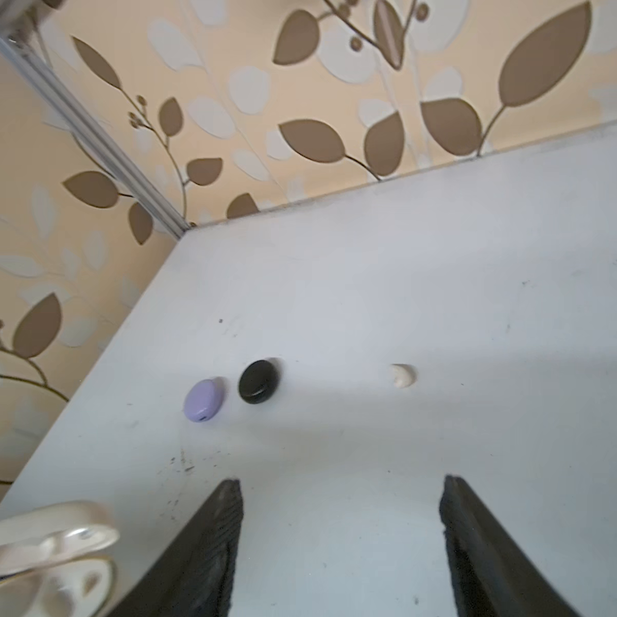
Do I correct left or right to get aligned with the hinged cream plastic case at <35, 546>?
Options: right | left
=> left
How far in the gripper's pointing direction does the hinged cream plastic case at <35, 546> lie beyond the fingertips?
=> 19 mm
